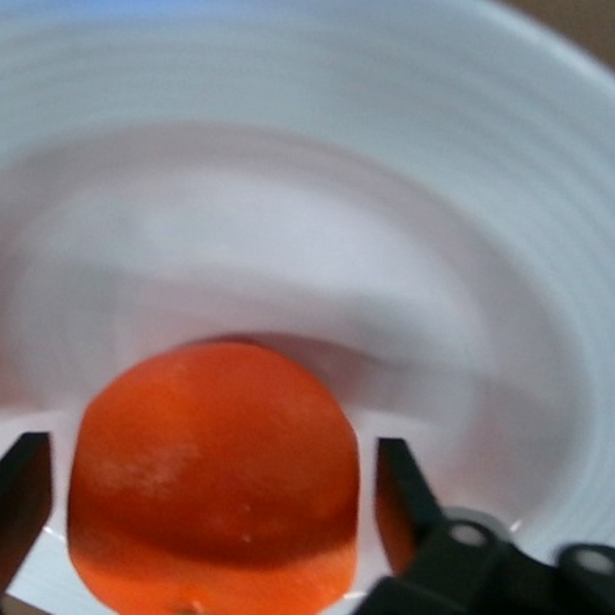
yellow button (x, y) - yellow button not visible
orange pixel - x=215, y=467
